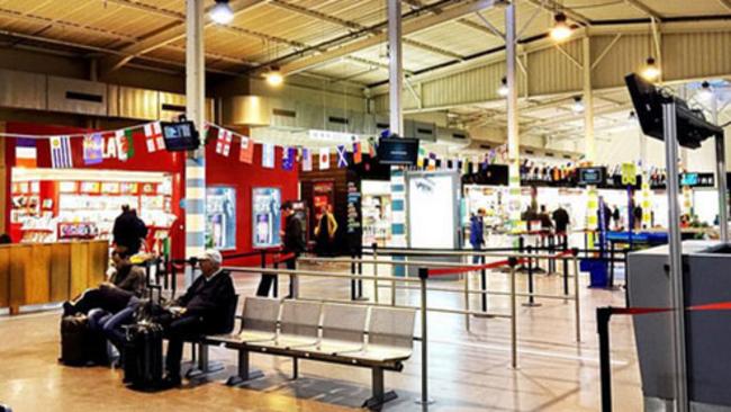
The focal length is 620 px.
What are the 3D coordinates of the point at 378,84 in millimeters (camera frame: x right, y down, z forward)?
(424, -3967, 20453)

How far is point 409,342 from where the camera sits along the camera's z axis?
464 centimetres

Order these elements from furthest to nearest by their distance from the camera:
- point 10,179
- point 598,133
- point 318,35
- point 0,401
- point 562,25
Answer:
point 598,133 → point 318,35 → point 10,179 → point 562,25 → point 0,401

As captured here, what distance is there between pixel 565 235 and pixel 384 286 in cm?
487

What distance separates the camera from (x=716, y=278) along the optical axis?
346 centimetres

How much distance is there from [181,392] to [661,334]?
3.63 meters

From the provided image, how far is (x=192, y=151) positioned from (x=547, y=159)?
23740 mm

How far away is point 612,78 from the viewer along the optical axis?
16.3 m

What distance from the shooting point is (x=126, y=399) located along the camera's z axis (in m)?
4.95

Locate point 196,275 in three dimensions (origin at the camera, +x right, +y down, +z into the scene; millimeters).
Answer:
(-2057, 840, 7574)

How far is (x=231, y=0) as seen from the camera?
38.7ft

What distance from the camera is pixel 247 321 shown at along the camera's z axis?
5625mm

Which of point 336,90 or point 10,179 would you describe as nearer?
point 10,179

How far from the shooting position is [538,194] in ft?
89.9

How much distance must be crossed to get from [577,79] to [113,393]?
15121 millimetres

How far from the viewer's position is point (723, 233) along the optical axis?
462 centimetres

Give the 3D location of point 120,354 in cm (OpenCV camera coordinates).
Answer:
(-236, 143, 601)

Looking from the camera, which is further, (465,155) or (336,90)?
(465,155)

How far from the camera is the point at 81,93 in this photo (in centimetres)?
1405

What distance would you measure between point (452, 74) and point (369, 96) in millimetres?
2915

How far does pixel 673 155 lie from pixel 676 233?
0.43 meters

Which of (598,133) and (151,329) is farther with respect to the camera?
(598,133)

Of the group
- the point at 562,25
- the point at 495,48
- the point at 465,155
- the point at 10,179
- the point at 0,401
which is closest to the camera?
the point at 0,401
